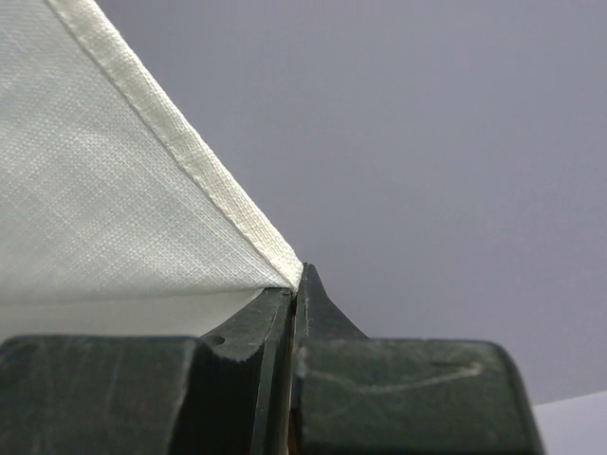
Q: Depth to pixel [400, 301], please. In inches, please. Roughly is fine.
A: 27 inches.
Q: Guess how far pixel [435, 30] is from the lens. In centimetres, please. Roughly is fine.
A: 45 centimetres.
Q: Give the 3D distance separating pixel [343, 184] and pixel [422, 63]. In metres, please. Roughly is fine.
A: 0.22 metres.
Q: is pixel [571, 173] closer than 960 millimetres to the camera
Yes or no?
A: Yes.
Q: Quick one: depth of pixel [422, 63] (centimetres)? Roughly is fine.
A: 47 centimetres.
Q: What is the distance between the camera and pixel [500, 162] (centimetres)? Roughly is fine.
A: 50 centimetres.
